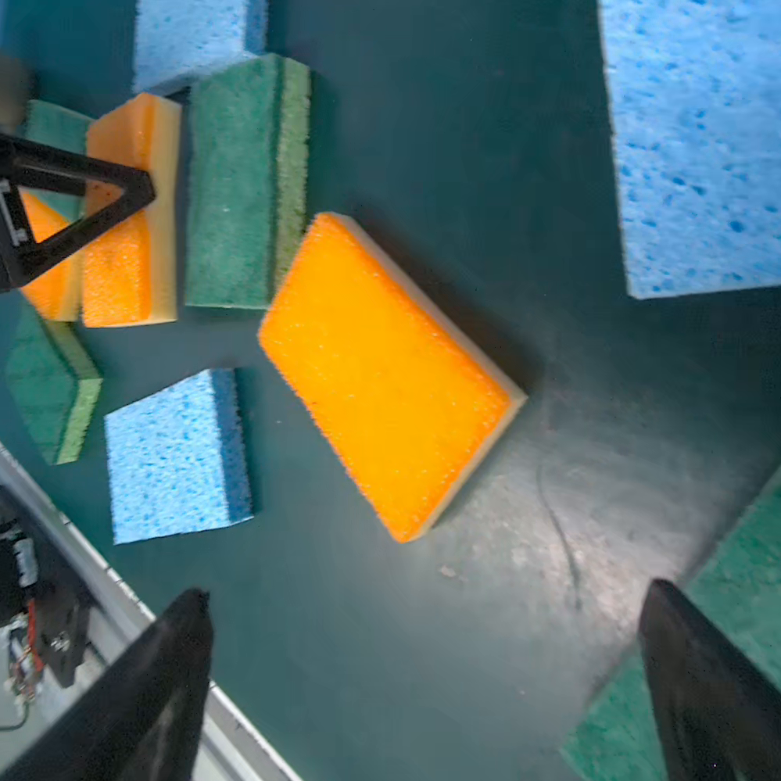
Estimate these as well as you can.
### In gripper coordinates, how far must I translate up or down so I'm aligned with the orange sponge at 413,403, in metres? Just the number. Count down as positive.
0.025

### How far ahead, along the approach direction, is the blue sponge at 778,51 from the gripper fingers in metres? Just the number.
0.096

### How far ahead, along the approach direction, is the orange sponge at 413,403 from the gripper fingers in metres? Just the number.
0.104

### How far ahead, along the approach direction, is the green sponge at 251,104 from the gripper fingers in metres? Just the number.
0.212

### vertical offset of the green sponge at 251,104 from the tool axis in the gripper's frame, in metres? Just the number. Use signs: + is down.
-0.064

